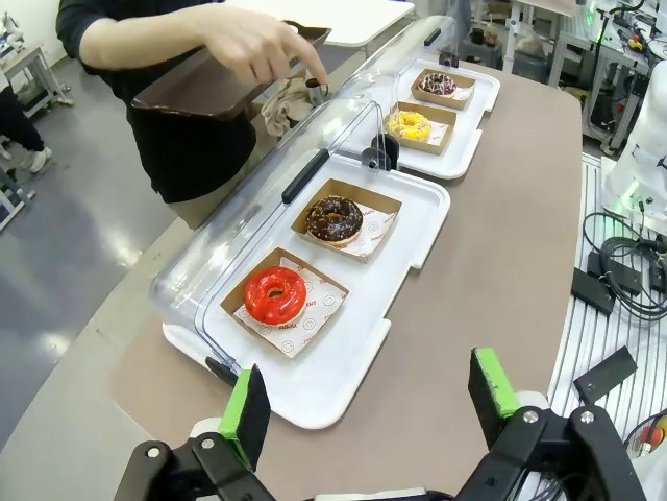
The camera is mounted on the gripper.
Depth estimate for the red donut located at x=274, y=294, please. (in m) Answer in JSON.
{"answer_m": 0.558}

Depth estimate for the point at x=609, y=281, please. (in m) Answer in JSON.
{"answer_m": 0.659}

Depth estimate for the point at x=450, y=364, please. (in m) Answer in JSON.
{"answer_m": 0.484}

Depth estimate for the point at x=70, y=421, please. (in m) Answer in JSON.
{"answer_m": 1.255}

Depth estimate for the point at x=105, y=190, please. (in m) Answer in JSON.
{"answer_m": 2.167}

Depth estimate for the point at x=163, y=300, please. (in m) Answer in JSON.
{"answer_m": 0.394}

